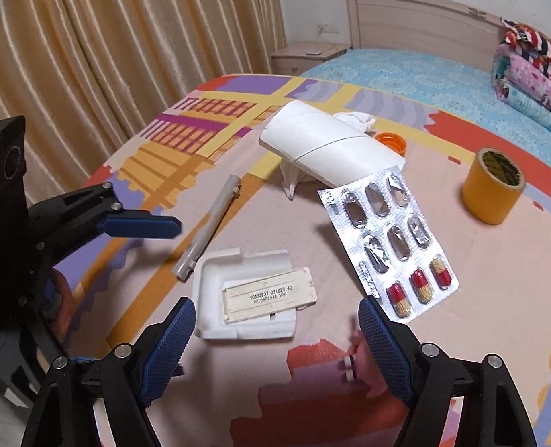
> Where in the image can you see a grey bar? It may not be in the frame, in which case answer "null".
x=209, y=226
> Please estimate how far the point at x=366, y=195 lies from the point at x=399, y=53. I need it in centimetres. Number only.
168.0
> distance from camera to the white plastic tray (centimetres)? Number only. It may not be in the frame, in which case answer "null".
15.3
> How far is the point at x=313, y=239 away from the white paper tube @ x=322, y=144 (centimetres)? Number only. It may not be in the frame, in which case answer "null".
6.6
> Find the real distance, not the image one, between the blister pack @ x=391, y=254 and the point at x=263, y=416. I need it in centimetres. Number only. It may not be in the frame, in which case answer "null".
12.1
